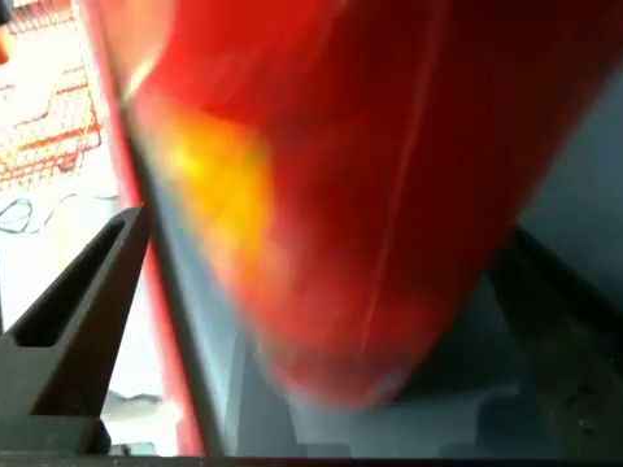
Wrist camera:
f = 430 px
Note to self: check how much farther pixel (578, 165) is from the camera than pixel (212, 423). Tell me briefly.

2.2 inches, approximately.

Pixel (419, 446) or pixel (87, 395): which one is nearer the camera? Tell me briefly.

Pixel (87, 395), it seems.

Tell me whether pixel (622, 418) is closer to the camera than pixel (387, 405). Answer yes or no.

yes

